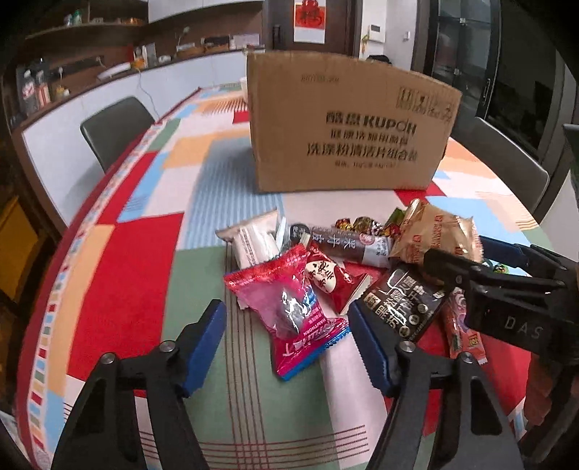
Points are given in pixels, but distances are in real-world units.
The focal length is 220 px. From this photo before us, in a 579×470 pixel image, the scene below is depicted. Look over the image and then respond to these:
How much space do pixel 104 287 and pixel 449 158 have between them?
24.03 inches

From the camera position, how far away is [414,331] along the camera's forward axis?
122 millimetres

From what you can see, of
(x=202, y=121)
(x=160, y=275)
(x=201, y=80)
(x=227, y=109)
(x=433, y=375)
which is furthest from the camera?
(x=201, y=80)

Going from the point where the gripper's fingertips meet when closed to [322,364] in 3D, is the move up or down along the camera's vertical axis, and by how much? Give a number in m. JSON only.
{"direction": "down", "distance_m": 0.042}

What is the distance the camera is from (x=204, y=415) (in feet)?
0.336

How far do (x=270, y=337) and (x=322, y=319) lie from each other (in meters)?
0.040

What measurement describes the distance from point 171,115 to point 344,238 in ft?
2.064

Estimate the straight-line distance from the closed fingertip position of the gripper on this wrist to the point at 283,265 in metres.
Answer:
0.024

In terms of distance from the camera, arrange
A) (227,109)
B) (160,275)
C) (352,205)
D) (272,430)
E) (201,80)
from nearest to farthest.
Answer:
(272,430), (160,275), (352,205), (227,109), (201,80)

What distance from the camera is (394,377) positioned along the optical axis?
0.061 m

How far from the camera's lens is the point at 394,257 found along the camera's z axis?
6.55 inches

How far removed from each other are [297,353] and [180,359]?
7.4 centimetres

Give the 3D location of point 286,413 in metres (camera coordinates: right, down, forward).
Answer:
(0.000, 0.102, 0.107)

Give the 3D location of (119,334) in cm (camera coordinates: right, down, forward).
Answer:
(-13.4, 7.1, 13.1)

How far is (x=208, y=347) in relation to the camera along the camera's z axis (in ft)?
0.285

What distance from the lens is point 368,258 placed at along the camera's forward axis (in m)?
0.176

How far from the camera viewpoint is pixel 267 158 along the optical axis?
0.673ft

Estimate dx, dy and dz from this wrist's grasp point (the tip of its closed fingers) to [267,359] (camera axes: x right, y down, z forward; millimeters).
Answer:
(-12, 39, 1)

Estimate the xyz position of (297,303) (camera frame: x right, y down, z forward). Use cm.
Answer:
(0.6, 3.3, 12.5)

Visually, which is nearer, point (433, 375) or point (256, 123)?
point (433, 375)

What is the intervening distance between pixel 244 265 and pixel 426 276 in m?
0.139

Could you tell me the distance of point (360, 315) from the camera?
0.310 ft

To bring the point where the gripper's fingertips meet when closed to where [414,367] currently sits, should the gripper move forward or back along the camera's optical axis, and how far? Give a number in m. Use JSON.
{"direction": "back", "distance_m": 0.071}

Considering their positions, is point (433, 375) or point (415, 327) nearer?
point (433, 375)

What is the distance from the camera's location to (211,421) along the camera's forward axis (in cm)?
10.1

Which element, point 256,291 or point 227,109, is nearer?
point 256,291

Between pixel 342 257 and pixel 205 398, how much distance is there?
0.149m
